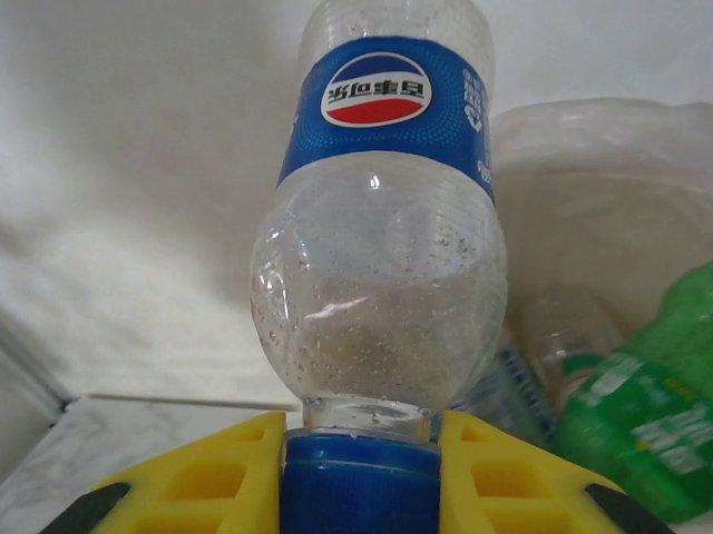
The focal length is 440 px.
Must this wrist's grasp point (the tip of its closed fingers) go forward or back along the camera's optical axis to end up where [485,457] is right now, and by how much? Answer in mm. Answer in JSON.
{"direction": "back", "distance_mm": 21}

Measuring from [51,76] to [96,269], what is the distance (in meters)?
0.243

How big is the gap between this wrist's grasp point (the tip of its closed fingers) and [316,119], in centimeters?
7.3

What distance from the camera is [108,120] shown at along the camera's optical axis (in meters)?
0.390

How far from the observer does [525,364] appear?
22.3 centimetres

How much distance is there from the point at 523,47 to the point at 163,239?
385 millimetres

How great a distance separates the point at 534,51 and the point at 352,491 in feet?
0.961

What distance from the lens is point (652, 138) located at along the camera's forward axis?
278 mm

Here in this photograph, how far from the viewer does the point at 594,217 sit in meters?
0.316

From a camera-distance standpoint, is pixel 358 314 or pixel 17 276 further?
pixel 17 276

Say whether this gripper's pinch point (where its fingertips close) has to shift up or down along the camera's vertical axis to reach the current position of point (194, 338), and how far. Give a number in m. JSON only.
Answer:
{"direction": "down", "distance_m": 0.054}

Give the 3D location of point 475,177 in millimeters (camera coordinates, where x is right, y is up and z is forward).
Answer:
(26, 21, 96)

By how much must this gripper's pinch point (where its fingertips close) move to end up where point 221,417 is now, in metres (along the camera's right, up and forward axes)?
(-0.198, -0.180, 0.546)

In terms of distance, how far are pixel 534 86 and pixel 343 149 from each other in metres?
0.249

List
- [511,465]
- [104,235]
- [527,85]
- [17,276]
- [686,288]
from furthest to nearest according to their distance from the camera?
[17,276]
[104,235]
[527,85]
[686,288]
[511,465]

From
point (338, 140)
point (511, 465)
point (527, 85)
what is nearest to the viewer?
point (511, 465)

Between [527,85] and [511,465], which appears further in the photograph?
[527,85]

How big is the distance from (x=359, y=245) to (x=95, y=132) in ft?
1.377

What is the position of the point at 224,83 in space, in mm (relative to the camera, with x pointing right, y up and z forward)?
(-102, 145, 339)

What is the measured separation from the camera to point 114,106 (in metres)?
0.378

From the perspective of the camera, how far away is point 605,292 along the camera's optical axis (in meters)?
0.341

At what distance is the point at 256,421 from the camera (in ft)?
0.282

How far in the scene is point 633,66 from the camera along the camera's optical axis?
0.877 ft

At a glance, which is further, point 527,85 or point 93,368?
point 93,368

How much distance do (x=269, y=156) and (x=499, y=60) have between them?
19.3 centimetres

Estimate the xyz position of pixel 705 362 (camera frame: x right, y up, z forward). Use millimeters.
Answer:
(131, -34, 163)

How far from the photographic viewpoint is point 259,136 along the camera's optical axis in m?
0.361
